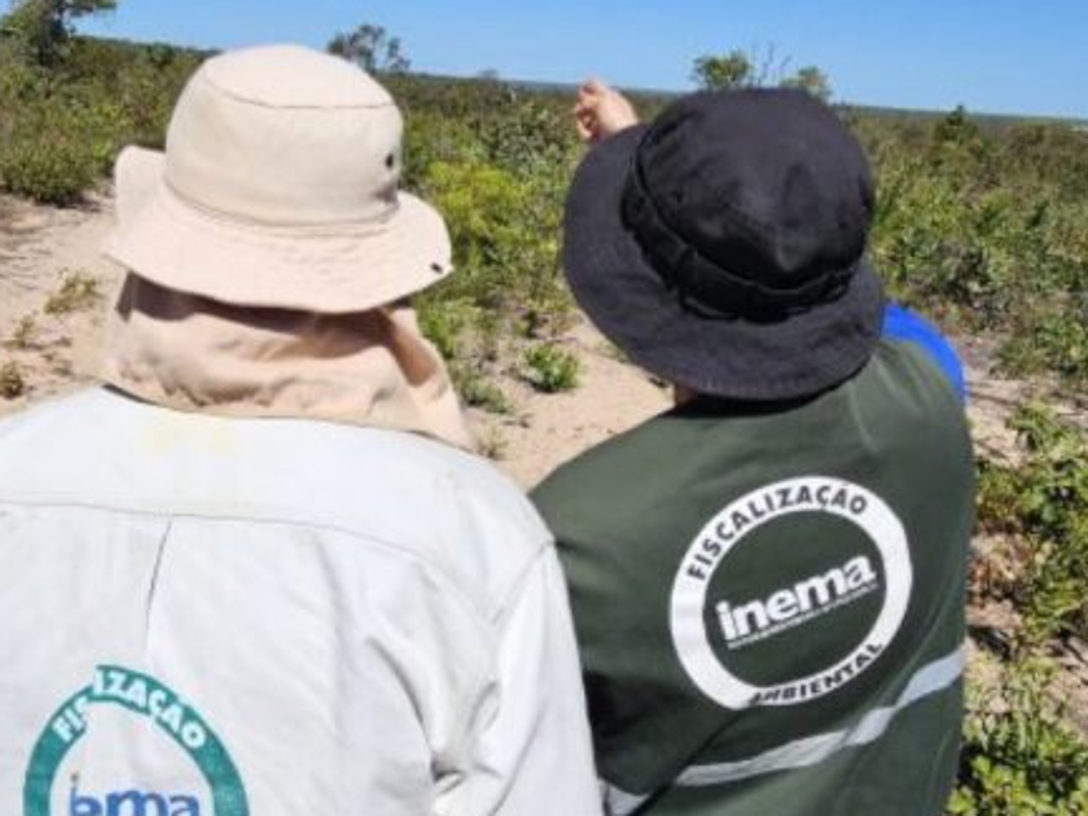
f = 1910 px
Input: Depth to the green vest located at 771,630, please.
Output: Approx. 1.94 metres.
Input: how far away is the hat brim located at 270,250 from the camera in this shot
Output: Approx. 1.63 metres.
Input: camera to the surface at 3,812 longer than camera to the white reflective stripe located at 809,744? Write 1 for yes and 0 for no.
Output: 0
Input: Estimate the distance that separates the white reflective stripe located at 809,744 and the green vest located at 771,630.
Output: Approx. 0.17 metres.
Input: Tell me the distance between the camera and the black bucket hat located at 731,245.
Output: Approx. 1.85 metres.
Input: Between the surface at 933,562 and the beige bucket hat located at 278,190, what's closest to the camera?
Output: The beige bucket hat located at 278,190.
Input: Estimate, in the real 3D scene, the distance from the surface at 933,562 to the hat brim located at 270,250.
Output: Approx. 0.82 metres.
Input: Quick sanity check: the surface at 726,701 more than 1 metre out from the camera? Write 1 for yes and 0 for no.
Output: 1
